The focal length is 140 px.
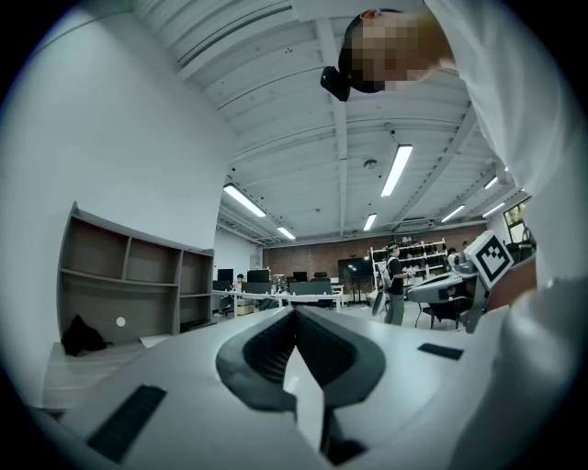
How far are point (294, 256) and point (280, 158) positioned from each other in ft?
13.139

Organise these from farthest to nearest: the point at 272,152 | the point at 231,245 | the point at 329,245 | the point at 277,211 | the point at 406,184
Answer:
1. the point at 329,245
2. the point at 231,245
3. the point at 277,211
4. the point at 406,184
5. the point at 272,152

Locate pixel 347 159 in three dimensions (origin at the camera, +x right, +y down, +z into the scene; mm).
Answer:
(900, -1254, 2005)

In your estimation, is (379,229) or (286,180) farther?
(379,229)

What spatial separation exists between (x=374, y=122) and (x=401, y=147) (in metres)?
0.504

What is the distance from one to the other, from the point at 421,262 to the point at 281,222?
5389 mm

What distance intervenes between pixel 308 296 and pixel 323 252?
290.2 centimetres

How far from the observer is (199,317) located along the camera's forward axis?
834mm

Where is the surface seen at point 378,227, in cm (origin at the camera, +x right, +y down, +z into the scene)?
(337.6, -35.3, 496.6)

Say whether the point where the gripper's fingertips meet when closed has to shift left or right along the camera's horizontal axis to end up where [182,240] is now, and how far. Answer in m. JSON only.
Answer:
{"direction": "left", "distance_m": 0.776}

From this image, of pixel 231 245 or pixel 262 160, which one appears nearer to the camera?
pixel 262 160

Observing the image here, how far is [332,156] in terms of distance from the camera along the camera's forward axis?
2.054 meters

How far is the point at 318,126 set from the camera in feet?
5.075

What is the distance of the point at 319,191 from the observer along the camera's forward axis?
3.023 metres

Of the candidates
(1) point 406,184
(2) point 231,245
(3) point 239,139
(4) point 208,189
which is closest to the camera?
(4) point 208,189

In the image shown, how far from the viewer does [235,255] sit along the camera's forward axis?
16.378ft

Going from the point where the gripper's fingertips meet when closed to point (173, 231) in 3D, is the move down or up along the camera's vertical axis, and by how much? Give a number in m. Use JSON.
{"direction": "up", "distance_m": 0.082}

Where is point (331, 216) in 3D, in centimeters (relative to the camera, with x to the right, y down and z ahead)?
(122.2, -62.9, 425.6)

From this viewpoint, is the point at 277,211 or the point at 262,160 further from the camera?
the point at 277,211

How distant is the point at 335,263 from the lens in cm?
503.5

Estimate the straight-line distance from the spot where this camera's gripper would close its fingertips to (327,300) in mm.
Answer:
3434

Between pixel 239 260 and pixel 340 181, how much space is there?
14.693 feet

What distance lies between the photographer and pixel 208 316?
82.5 cm

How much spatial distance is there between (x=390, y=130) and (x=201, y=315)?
119.31 inches

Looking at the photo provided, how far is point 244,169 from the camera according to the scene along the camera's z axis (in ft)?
7.502

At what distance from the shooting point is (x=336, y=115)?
123.3 centimetres

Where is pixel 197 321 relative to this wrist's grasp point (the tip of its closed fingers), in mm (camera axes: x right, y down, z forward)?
(-620, 499, 596)
